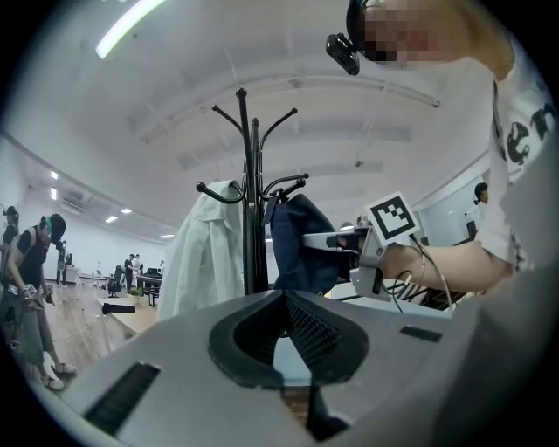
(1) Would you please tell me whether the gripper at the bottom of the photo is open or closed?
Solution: It looks open.
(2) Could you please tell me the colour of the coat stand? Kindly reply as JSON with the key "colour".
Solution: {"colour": "black"}
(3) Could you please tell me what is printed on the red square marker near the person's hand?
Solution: The marker is black and white, not red.
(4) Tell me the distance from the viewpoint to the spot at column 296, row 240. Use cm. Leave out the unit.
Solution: 24
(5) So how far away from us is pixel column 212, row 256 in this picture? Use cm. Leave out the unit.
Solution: 31
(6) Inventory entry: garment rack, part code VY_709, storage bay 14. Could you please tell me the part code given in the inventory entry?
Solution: The part code given is VY_709.
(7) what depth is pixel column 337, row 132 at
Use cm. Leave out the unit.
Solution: 232
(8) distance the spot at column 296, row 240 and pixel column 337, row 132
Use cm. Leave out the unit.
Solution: 308
